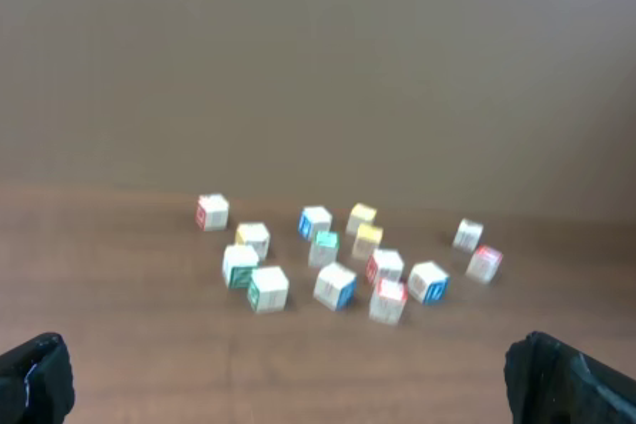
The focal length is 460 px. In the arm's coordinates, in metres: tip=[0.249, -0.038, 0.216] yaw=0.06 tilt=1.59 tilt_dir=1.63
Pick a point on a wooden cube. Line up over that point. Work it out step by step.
Wooden cube: at (335, 283)
Going straight down, the gripper lands: below the image
Gap right in the image ≈ 0.079 m
Gap up in the image ≈ 0.317 m
Image right, in the arm's axes = (cos(yaw), sin(yaw)) = (cos(0.06), sin(0.06)) = (0.998, 0.060)
Image up, in the arm's axes = (-sin(yaw), cos(yaw)) = (-0.060, 0.998)
Move = gap right × image right + gap up × image up = 0.079 × (0.998, 0.060) + 0.317 × (-0.060, 0.998) = (0.060, 0.321) m
New position = tip + move = (0.249, -0.038) + (0.060, 0.321) = (0.309, 0.283) m
Length of the move = √(0.060² + 0.321²) = 0.327 m
Already lined up (within 0.02 m)? 0.327 ≥ 0.02, so no
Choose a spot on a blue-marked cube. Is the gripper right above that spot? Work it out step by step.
Blue-marked cube: at (428, 281)
Going straight down, the gripper lands: below the image
Gap right in the image ≈ 0.187 m
Gap up in the image ≈ 0.349 m
Image right, in the arm's axes = (cos(yaw), sin(yaw)) = (cos(0.06), sin(0.06)) = (0.998, 0.060)
Image up, in the arm's axes = (-sin(yaw), cos(yaw)) = (-0.060, 0.998)
Move = gap right × image right + gap up × image up = 0.187 × (0.998, 0.060) + 0.349 × (-0.060, 0.998) = (0.166, 0.360) m
New position = tip + move = (0.249, -0.038) + (0.166, 0.360) = (0.415, 0.322) m
Length of the move = √(0.166² + 0.360²) = 0.396 m
Lined up (within 0.02 m)? 0.396 ≥ 0.02, so no
